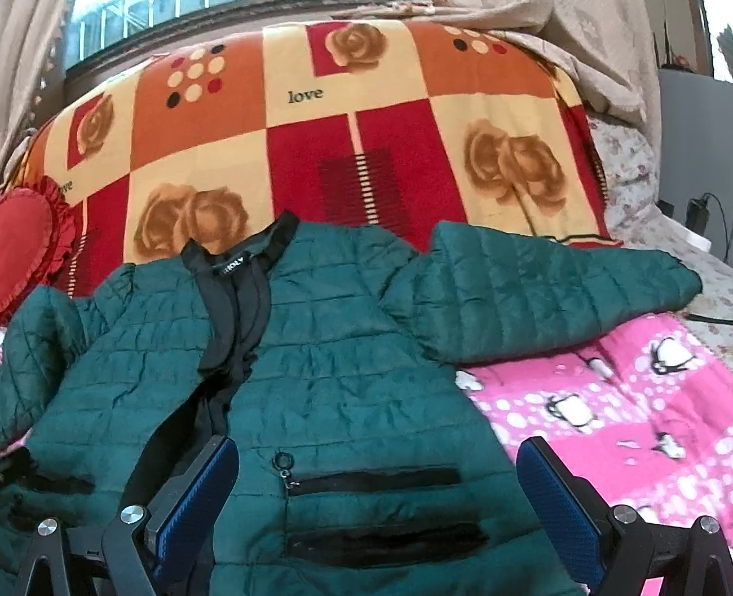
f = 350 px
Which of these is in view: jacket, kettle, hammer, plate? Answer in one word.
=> Jacket
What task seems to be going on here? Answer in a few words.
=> Folding or handling clothing
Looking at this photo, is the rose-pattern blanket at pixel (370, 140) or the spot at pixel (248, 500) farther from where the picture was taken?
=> The rose-pattern blanket at pixel (370, 140)
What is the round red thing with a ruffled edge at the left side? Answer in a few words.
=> A ruffled cushion
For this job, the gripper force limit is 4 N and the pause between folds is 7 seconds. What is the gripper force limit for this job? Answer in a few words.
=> 4 N
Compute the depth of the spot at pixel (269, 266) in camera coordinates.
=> 41.0 centimeters
